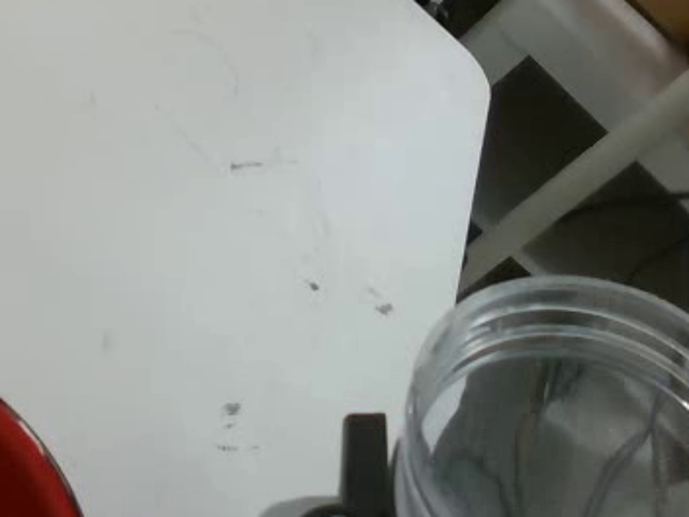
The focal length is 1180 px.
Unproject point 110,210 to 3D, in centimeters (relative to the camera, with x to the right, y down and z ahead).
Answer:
(-10.1, -2.0, 51.6)

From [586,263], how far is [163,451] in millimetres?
1080

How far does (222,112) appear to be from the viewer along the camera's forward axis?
604 mm

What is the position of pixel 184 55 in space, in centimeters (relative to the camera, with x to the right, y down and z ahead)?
(-8.0, -10.2, 61.0)

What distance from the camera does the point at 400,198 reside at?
671 millimetres

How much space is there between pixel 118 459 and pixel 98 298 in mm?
71

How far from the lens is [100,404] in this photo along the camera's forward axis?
0.456 m

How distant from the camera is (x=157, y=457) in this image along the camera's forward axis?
46.0cm

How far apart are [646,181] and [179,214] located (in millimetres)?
930

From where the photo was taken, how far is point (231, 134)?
0.601m

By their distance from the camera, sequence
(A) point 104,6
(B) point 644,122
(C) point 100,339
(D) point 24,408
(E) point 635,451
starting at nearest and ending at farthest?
1. (E) point 635,451
2. (D) point 24,408
3. (C) point 100,339
4. (A) point 104,6
5. (B) point 644,122

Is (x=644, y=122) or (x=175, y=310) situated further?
(x=644, y=122)

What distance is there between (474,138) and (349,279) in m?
0.203

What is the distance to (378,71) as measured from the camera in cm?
72.9

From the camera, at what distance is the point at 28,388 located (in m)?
0.439

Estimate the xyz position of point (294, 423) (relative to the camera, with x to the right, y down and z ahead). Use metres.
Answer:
(-0.022, 0.073, 0.518)

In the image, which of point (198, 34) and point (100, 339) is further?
point (198, 34)

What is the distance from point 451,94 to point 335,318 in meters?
0.252

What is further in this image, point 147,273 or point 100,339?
point 147,273

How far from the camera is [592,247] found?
1503 mm

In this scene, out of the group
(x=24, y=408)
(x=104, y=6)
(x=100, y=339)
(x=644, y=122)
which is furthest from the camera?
(x=644, y=122)

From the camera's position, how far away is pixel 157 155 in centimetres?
55.5

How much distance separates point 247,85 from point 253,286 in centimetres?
13.4
